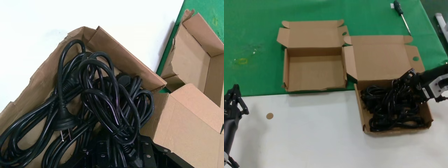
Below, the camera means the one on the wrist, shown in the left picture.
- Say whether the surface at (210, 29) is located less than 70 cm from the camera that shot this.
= yep
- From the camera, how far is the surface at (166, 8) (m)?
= 0.431
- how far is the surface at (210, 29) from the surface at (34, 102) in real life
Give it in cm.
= 50.3
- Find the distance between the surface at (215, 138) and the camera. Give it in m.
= 0.315
